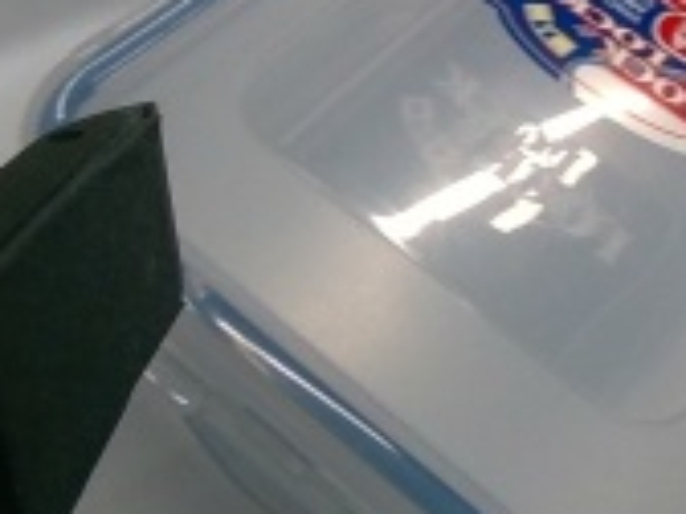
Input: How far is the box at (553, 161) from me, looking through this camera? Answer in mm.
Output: About 130 millimetres.
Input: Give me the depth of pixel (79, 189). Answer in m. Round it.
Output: The depth is 0.08 metres.
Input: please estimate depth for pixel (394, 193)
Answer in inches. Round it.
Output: Roughly 5 inches.
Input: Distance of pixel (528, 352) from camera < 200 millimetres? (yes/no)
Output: yes
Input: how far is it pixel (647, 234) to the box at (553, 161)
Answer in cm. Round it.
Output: roughly 2 centimetres
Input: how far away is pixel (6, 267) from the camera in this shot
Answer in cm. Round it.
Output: I'd estimate 7 centimetres.
